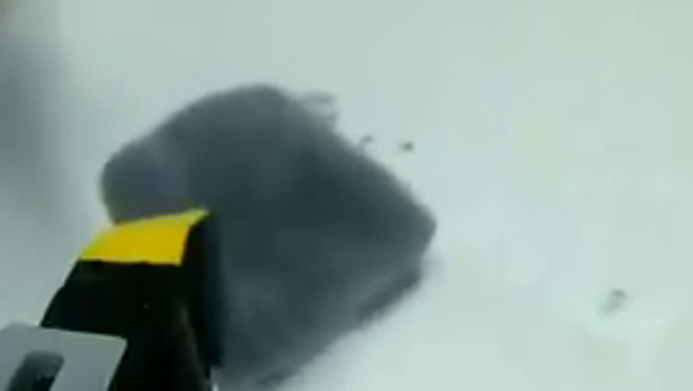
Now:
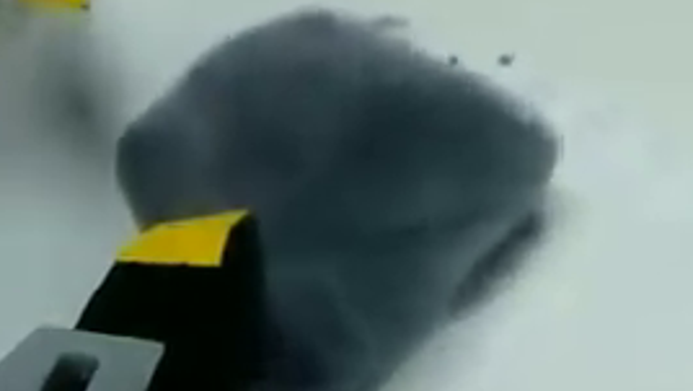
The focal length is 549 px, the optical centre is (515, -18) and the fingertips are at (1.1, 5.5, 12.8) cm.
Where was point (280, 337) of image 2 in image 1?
[227, 329]
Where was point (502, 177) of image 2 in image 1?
[388, 244]
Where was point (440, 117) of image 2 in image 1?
[348, 186]
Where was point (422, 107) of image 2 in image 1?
[336, 176]
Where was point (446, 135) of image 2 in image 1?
[351, 202]
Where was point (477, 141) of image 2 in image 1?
[372, 211]
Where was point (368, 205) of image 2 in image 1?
[293, 248]
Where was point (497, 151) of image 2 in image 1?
[386, 223]
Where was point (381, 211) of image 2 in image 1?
[302, 253]
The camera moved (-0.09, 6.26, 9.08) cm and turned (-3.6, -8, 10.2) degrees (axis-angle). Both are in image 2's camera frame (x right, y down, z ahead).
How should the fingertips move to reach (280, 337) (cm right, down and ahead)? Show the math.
Match in image 1: (227, 329)
Lens distortion: too large to triangulate
Depth ≈ 15.2 cm
Right of the camera ≈ -8.4 cm
Down from the camera ≈ 12.7 cm
Offset = (right, down, depth) − fingertips = (-8.4, 12.7, 15.2) − (1.1, 5.5, 12.8) = (-9.5, 7.2, 2.4) cm
Between the fingers? no
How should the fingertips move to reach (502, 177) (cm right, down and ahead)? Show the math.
Match in image 1: (388, 244)
Lens distortion: too large to triangulate
Depth ≈ 21.3 cm
Right of the camera ≈ -0.5 cm
Down from the camera ≈ 7.9 cm
Offset = (right, down, depth) − fingertips = (-0.5, 7.9, 21.3) − (1.1, 5.5, 12.8) = (-1.6, 2.4, 8.5) cm
Between the fingers? no
